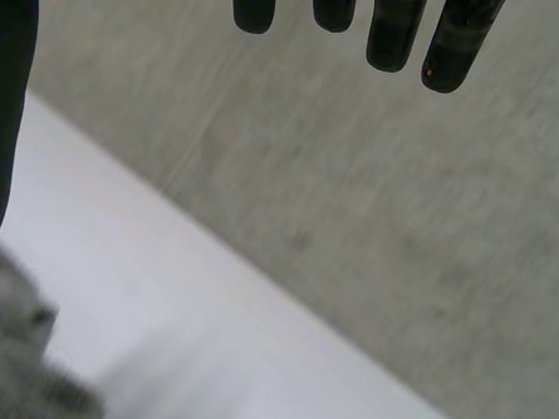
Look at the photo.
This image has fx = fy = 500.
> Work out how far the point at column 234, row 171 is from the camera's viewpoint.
69.8 cm
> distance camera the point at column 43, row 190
54.3 cm
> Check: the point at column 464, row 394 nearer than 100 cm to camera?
Yes
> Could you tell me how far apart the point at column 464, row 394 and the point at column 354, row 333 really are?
15.7 cm
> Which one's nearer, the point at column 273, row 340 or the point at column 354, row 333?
The point at column 273, row 340
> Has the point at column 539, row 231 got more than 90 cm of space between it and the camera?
No
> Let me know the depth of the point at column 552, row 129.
60.0 cm
